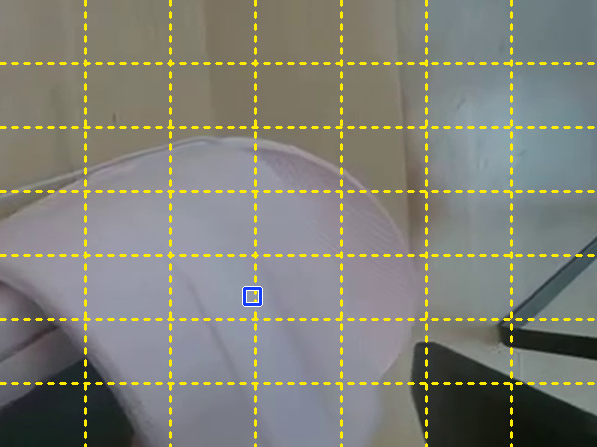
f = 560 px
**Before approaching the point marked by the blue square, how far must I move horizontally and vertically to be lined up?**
0.3 in left, 0.5 in up

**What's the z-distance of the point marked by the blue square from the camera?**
Roughly 4.4 in

